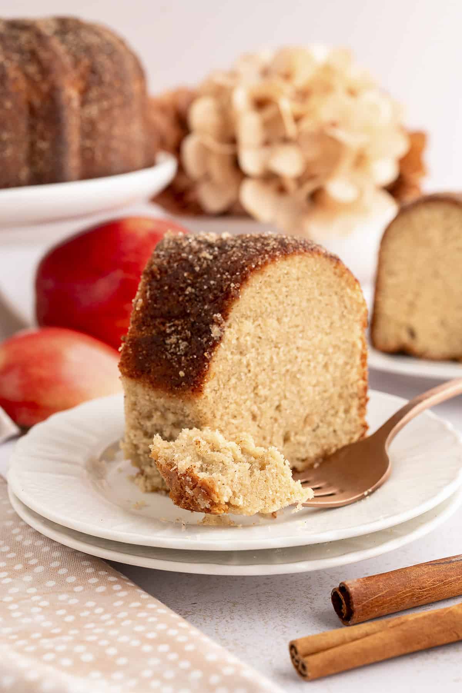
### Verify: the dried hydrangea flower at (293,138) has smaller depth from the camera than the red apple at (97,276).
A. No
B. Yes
A.

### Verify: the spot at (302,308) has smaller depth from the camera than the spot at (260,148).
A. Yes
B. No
A.

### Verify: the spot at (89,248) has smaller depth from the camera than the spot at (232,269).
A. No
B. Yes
A.

